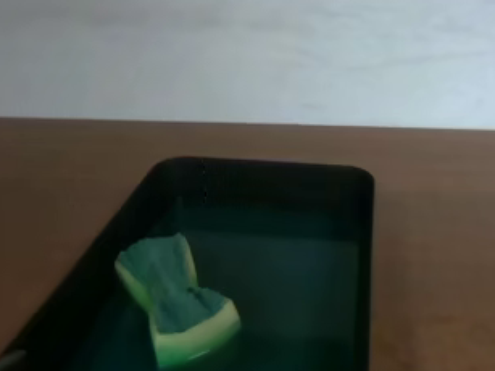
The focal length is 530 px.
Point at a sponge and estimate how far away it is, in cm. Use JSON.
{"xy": [192, 316], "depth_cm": 30.6}
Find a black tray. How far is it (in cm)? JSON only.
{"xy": [271, 216], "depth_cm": 44.9}
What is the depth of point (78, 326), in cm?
32.5
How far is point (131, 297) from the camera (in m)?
0.361
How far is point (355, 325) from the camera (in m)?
0.338
